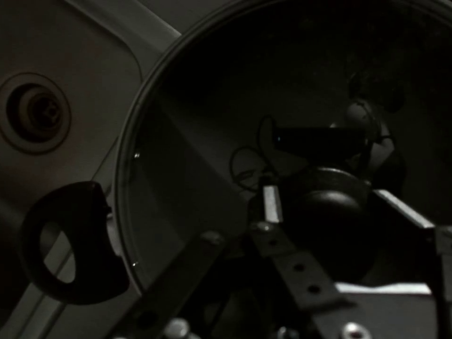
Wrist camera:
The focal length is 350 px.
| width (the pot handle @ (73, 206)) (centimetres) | 6.2 |
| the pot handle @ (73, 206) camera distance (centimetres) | 22.7 |
